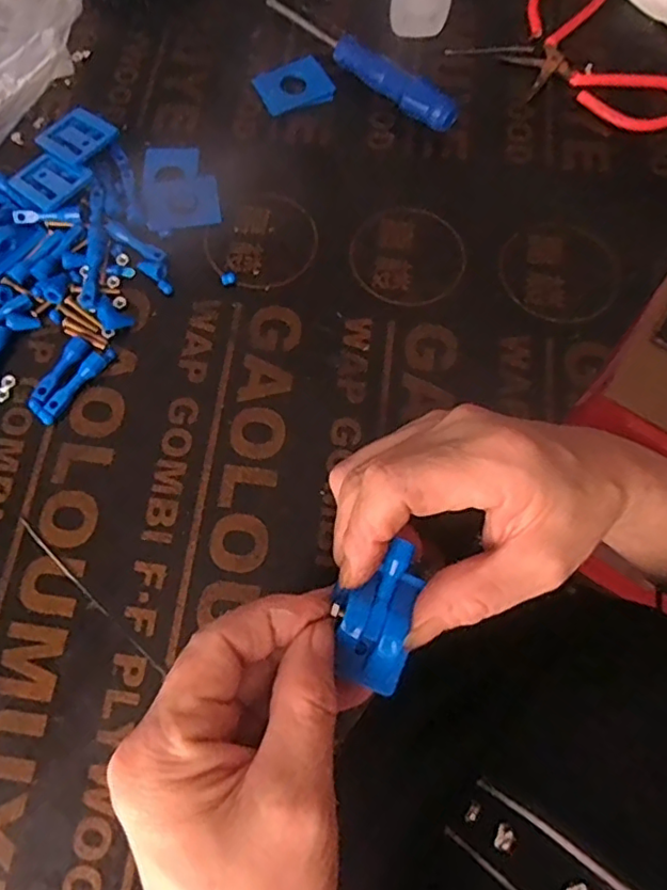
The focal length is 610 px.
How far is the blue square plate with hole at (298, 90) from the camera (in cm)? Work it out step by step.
Edges: (260, 101), (327, 74)
True size ≈ 4.4 cm
Size in the image = √((327 − 260)² + (101 − 74)²) = 72 px
Distance from the camera = focal length × true size ÷ size in the image = 610 × 4.4 ÷ 72 = 37.3 cm
